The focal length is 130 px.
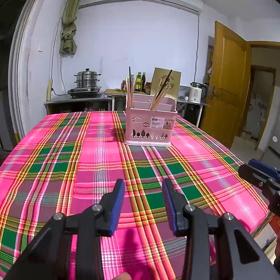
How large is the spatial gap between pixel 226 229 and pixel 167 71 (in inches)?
53.47

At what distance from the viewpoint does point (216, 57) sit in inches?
47.14

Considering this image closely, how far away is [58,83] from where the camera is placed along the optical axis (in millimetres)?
1286

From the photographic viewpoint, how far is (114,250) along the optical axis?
0.414 feet

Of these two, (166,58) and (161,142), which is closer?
(161,142)

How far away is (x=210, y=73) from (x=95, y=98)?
1392 mm

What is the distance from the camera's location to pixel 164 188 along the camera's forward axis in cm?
10.5

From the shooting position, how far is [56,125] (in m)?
0.481

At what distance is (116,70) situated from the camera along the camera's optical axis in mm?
1501

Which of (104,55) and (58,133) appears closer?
(58,133)

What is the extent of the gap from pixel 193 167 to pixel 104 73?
1.600 metres

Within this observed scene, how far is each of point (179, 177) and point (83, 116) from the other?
20.92 inches

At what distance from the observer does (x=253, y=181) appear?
0.104 meters

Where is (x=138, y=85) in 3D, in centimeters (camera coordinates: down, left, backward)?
(-69.1, 2.5, -159.2)

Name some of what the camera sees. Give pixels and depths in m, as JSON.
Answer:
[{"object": "plaid tablecloth", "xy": [58, 172], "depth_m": 0.247}, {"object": "pink plastic utensil basket", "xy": [149, 127], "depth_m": 0.371}, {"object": "counter", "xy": [79, 99], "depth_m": 1.140}, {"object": "steel steamer pot", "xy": [86, 78], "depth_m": 1.209}]

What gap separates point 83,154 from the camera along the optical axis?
318 mm

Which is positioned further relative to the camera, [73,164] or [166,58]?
[166,58]

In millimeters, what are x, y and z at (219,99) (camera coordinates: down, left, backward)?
(-550, -1030, -1453)
